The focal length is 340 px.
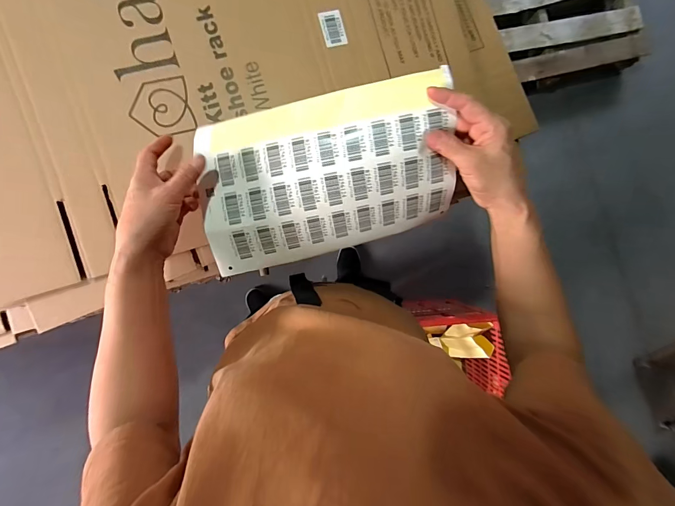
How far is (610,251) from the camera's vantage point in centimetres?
143.7

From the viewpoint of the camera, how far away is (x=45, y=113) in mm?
415

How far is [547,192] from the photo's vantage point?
1.578m

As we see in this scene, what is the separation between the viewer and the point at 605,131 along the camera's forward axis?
1314mm

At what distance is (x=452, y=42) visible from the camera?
483 mm

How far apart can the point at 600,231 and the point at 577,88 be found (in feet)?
1.948

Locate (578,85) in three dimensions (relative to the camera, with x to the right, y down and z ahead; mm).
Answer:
(901, -627, 1277)

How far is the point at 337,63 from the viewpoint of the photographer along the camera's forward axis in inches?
18.19

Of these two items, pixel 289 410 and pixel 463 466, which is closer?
pixel 463 466

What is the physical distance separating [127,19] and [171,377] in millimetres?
434

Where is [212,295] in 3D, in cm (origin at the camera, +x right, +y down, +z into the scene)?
(-43.4, 14.9, 118.8)

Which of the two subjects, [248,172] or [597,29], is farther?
[597,29]

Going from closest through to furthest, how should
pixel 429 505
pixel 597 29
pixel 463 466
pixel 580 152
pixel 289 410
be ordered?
1. pixel 429 505
2. pixel 463 466
3. pixel 289 410
4. pixel 597 29
5. pixel 580 152

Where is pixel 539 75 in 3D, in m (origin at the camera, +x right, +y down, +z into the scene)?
(0.740, -0.650, 1.249)

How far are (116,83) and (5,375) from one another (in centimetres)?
144.1

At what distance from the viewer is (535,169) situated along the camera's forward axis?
1.552 m

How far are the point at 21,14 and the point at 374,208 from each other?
0.482 metres

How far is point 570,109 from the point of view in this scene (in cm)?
134.1

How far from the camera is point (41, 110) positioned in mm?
414

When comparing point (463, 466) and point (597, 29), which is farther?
point (597, 29)

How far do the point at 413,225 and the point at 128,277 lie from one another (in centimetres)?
32.3

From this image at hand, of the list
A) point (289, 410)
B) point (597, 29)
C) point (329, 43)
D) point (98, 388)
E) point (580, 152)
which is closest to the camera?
point (289, 410)

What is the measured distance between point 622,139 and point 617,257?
471 millimetres
